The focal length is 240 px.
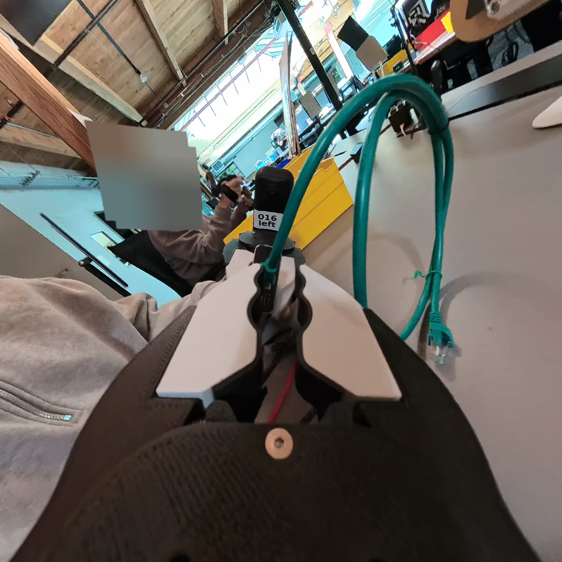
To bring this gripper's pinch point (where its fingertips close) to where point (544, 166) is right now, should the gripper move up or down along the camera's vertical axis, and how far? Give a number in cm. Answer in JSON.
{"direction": "up", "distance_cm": 10.7}

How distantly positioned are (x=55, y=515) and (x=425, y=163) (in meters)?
0.536

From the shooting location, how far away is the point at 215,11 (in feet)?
14.404

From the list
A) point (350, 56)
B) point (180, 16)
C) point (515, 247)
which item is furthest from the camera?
point (350, 56)

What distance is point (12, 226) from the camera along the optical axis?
126.09 inches

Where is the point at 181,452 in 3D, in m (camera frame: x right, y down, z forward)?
(-0.021, 0.036, 0.049)

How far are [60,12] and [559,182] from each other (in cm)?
269.4

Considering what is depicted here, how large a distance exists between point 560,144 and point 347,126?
5.099 ft

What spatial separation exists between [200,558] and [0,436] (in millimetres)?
284

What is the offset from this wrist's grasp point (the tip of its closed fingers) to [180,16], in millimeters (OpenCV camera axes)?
(-1700, -4484, 3854)

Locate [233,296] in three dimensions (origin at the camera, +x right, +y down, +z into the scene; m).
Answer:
(-0.020, 0.007, 0.101)

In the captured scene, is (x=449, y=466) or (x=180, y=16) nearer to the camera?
(x=449, y=466)

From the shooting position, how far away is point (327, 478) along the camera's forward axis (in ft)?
0.150

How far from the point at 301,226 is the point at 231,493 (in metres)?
0.464

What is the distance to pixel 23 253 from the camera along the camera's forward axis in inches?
130.32

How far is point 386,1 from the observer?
14.849ft

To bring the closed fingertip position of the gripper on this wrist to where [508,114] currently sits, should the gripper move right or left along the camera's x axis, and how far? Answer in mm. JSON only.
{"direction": "right", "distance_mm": 337}

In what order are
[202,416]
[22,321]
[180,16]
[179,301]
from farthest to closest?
[180,16]
[179,301]
[22,321]
[202,416]

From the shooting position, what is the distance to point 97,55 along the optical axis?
3.426m

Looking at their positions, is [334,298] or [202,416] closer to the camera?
[202,416]

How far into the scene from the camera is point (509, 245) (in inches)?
7.87

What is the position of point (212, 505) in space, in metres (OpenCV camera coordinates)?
(-0.012, 0.040, 0.042)

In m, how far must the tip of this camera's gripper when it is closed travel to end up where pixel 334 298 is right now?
0.052

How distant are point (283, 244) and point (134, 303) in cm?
42.1

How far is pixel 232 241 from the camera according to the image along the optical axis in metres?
0.291

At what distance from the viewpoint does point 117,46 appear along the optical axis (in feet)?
11.415

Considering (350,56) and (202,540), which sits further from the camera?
(350,56)
